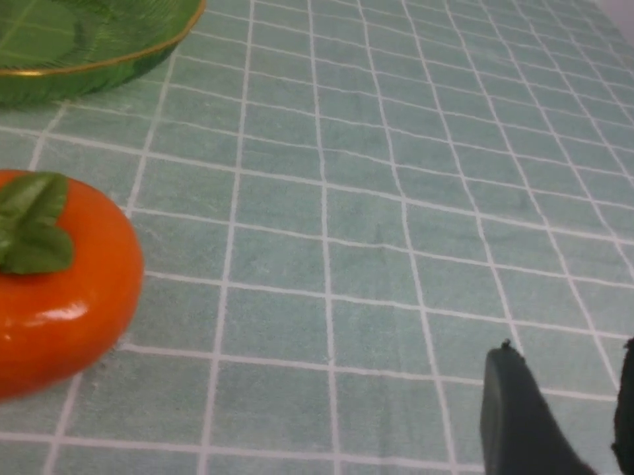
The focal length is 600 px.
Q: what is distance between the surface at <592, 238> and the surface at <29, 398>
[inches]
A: approximately 12.6 inches
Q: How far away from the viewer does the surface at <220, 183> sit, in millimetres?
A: approximately 318 millimetres
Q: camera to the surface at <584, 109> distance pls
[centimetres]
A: approximately 51.1 centimetres
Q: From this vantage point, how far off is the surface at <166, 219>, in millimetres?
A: approximately 289 millimetres
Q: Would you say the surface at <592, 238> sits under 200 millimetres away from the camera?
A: no
